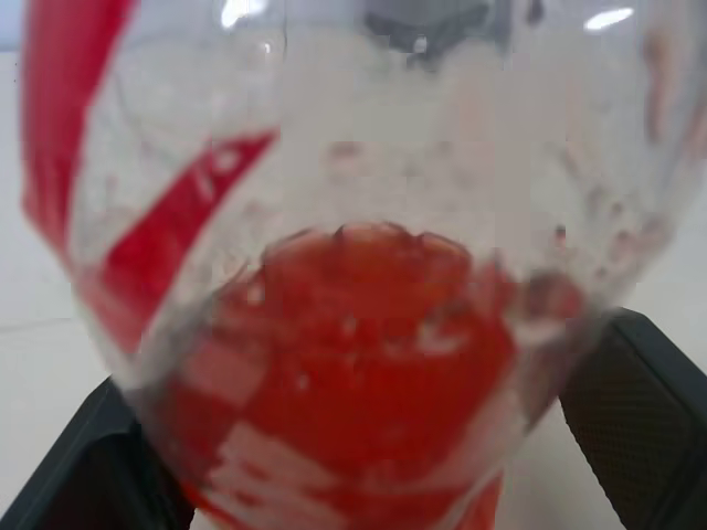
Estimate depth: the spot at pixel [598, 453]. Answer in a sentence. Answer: The spot at pixel [598, 453] has a depth from the camera of 7.7 centimetres.
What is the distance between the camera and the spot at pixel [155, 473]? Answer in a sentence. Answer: Seen from the camera, the spot at pixel [155, 473] lies at a depth of 6.7 centimetres.
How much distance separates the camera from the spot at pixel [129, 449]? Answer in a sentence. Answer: The spot at pixel [129, 449] sits 6.3 centimetres from the camera.
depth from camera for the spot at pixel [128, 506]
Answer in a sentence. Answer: The range from the camera to the spot at pixel [128, 506] is 6.5 centimetres.
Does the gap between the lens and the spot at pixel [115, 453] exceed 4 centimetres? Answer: Yes.
